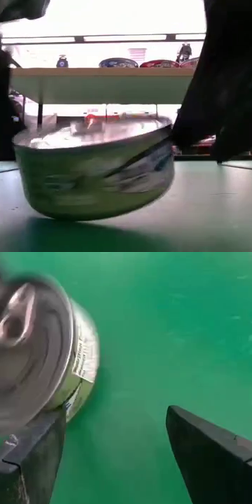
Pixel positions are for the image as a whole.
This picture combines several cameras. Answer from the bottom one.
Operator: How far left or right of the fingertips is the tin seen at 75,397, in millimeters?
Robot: 23 left
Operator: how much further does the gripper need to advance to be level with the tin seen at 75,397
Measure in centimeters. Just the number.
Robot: 1.2
